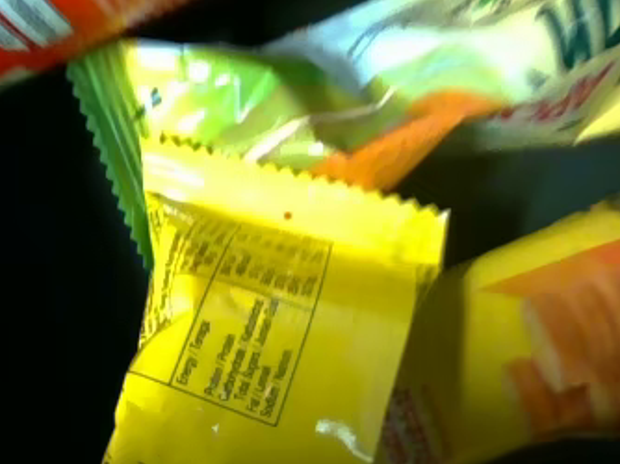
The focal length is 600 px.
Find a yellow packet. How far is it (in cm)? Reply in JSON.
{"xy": [297, 257], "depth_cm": 9.7}
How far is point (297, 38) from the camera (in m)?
0.110
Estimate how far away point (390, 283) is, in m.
0.096
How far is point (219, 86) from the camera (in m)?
0.102
